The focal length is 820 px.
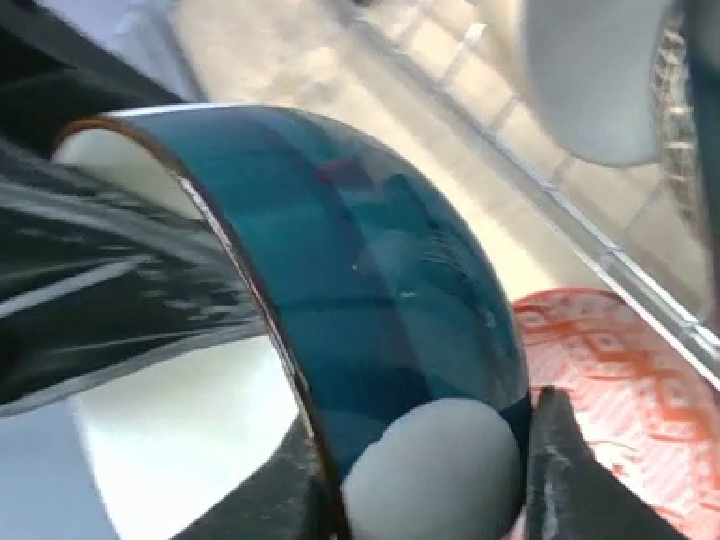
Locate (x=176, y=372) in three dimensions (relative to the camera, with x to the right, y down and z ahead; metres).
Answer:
(-0.040, 0.023, 0.182)

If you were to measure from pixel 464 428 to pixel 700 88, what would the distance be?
5.8 centimetres

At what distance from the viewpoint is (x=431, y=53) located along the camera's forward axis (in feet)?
1.38

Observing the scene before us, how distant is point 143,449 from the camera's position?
18.5 cm

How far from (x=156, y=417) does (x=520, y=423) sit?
0.10m

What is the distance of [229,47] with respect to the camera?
1.909 ft

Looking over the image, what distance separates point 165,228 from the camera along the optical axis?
155 mm

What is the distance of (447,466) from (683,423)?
0.18 metres

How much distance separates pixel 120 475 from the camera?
0.18 meters

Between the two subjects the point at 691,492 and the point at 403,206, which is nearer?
the point at 403,206

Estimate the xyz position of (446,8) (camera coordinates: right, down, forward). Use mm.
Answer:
(44, -131, 416)

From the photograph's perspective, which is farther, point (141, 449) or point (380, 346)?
point (141, 449)

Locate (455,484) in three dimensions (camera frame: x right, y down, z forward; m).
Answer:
(0.011, 0.026, 0.095)

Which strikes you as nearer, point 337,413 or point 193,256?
point 337,413

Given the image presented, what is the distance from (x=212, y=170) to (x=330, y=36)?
0.40 metres

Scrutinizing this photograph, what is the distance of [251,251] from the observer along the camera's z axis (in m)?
0.11

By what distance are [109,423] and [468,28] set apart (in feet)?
0.93

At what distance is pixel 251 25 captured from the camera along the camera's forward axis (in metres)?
0.56

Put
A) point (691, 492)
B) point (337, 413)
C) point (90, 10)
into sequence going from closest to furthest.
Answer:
point (337, 413) < point (691, 492) < point (90, 10)

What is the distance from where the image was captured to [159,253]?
16.0 centimetres

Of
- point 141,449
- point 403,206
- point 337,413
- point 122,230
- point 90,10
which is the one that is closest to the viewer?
point 337,413

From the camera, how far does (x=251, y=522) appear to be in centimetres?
8.5

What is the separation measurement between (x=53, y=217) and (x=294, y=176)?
0.200 feet
